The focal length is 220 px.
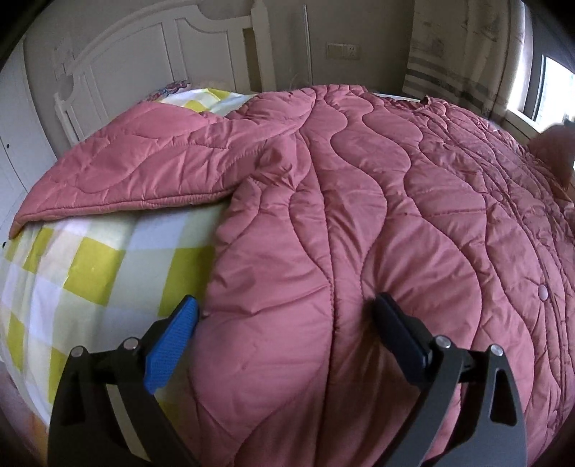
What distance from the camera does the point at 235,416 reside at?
7.1 centimetres

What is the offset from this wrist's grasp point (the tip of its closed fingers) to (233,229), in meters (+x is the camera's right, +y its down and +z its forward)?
(-0.033, -0.041, 0.001)

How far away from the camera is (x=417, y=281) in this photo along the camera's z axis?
10.8 cm

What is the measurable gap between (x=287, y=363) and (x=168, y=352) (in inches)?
2.03

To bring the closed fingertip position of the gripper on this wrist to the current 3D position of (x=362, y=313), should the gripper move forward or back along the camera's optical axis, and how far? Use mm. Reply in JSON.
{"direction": "back", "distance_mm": 25}

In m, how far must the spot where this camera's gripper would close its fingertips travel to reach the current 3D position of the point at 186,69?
1.513

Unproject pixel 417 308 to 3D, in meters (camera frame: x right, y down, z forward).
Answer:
(0.067, 0.036, 0.099)

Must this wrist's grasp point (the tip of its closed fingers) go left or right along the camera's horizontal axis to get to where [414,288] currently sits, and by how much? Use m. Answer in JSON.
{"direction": "right", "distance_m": 0.069}

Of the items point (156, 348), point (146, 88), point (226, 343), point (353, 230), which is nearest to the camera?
point (156, 348)

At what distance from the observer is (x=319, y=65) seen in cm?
99.6

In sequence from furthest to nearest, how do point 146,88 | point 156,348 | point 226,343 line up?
point 146,88 > point 226,343 > point 156,348

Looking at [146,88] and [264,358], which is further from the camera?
[146,88]

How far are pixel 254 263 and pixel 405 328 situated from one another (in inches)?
3.07

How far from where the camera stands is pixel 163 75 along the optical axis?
0.973 m

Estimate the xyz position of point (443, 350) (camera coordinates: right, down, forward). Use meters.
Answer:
(0.057, 0.041, 0.060)

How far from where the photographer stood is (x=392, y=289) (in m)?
0.109

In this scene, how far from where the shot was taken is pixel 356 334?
0.326ft

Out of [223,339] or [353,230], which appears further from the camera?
[353,230]

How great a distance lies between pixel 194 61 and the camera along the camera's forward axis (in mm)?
942

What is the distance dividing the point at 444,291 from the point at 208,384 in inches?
5.00

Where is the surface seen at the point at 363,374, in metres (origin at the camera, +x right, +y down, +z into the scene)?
(0.035, 0.065, 0.088)

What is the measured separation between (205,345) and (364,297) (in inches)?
3.28

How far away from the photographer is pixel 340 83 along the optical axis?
1070 millimetres

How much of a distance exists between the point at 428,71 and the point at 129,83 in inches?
70.51

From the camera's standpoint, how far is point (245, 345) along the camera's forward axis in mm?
87

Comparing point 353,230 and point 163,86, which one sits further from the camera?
point 163,86

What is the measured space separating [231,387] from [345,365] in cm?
5.3
